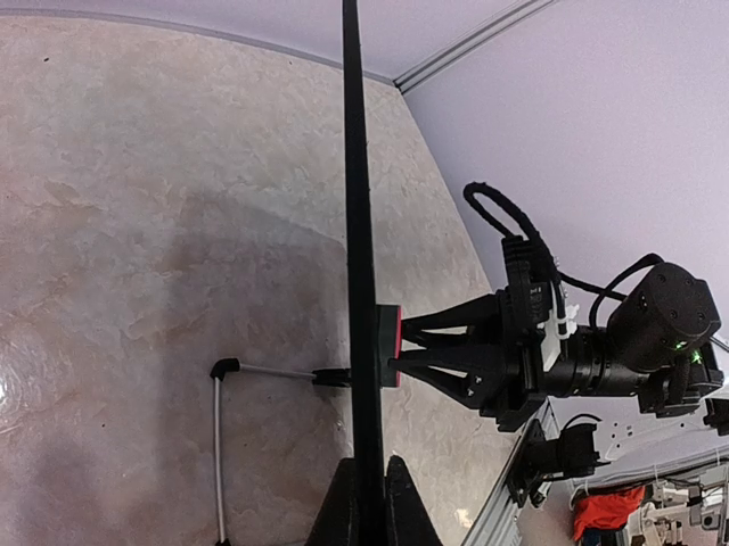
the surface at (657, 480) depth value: 66.8 cm
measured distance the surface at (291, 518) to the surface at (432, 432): 22.9 cm
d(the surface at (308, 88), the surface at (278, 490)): 49.2 cm
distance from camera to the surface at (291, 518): 28.3 cm
